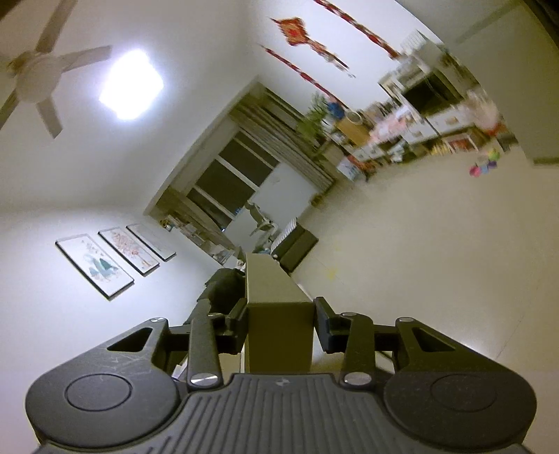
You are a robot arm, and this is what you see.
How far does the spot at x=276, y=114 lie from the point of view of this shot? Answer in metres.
4.29

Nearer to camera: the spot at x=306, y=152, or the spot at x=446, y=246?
spot at x=446, y=246

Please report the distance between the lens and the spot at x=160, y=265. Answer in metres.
2.86

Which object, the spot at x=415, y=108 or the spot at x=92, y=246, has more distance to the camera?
spot at x=92, y=246

